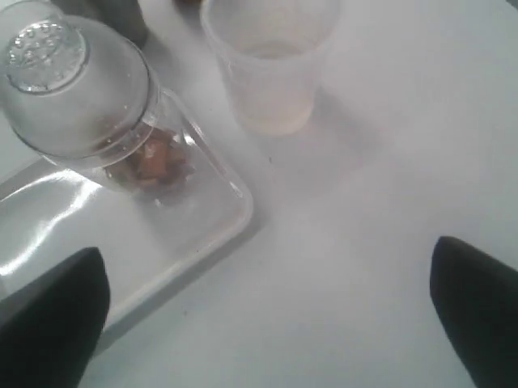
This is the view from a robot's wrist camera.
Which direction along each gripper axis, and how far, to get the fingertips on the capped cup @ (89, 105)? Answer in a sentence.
The gripper should go 9.2 centimetres to the left, 3.3 centimetres up and 11.9 centimetres forward.
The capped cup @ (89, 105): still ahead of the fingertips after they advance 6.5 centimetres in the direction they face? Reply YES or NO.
YES
